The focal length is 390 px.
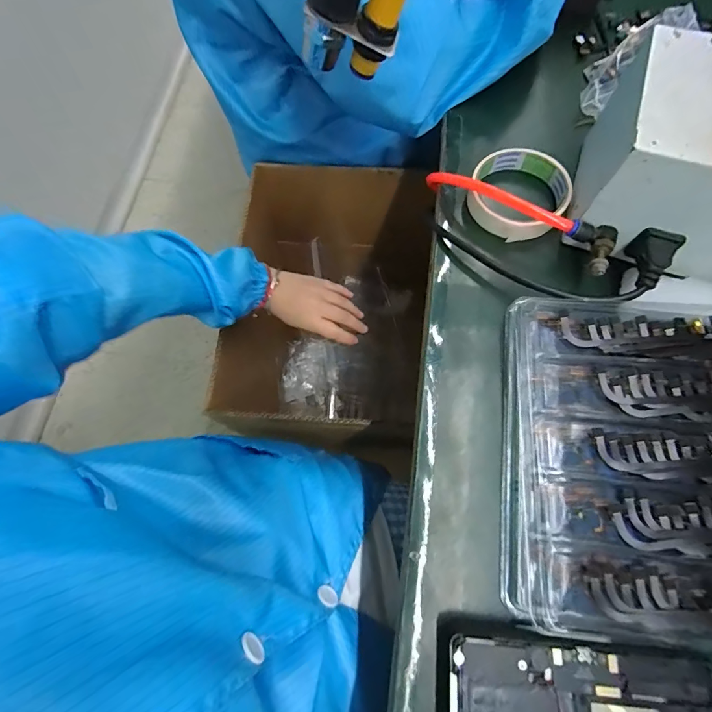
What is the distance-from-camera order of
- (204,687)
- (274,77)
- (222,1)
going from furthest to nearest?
(274,77) → (222,1) → (204,687)

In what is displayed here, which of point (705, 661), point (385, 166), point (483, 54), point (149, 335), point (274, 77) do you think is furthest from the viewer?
point (149, 335)

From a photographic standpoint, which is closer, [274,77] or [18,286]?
[18,286]

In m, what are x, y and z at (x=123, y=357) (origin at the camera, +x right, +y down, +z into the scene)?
(-0.632, 0.006, 1.053)

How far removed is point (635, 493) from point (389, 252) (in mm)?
625

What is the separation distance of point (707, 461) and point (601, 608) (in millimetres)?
116

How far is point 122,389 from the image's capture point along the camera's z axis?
103.1 cm

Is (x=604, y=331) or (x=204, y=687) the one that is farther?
(x=604, y=331)

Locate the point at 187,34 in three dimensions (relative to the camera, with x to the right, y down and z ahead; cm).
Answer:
(-21.6, -41.3, 49.6)

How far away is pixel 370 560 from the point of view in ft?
1.296

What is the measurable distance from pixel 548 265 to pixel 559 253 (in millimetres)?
13

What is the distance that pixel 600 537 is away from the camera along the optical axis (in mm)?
248

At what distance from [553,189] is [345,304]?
0.262m

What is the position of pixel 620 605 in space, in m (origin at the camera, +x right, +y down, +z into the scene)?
(0.159, 0.150, 0.232)

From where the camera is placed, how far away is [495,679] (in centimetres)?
21.9

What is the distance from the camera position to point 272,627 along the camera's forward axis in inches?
10.63

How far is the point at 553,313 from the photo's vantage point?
0.975 feet

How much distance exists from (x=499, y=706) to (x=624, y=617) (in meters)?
0.090

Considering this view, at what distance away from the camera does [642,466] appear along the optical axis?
0.251m

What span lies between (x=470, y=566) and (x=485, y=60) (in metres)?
0.450

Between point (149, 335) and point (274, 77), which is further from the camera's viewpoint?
point (149, 335)

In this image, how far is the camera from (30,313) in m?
0.239

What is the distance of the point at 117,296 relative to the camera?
1.042 feet
